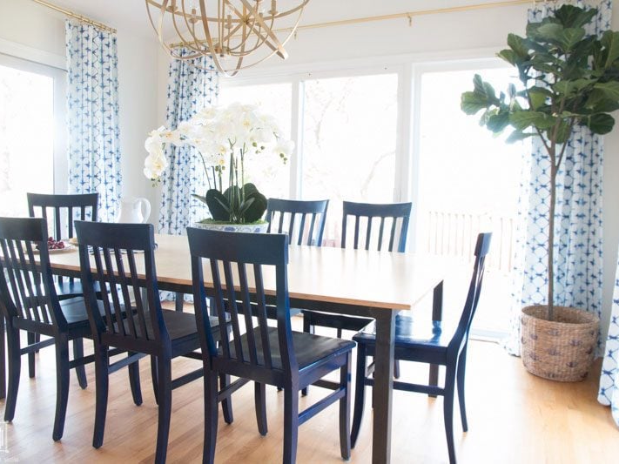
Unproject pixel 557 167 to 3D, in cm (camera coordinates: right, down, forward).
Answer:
(149, -39, 300)

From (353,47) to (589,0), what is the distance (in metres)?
1.67

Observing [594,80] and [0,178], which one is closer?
[594,80]

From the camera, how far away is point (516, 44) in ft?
9.85

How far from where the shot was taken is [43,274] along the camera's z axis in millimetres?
2120

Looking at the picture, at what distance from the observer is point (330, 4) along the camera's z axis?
403 cm

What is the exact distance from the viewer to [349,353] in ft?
6.56

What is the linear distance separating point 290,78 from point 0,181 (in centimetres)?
242

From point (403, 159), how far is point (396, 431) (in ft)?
7.25

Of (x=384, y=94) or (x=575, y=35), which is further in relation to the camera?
(x=384, y=94)

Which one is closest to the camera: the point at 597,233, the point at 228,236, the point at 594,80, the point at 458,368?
the point at 228,236

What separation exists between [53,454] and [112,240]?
96 centimetres

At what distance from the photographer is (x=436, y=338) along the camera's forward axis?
2102 mm

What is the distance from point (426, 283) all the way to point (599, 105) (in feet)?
5.91

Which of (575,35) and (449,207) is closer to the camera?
(575,35)

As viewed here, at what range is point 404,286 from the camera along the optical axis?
5.95ft

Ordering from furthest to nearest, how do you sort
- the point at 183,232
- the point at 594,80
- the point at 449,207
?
1. the point at 183,232
2. the point at 449,207
3. the point at 594,80

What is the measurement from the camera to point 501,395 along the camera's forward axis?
2.76 m

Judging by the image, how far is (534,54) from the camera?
2961 millimetres

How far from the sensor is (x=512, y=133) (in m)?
3.07

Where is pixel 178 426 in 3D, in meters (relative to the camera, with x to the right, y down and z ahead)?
(-0.61, 0.90, 2.33)

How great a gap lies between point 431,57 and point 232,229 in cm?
233

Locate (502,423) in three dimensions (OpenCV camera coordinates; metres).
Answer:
(0.94, 0.93, 2.43)
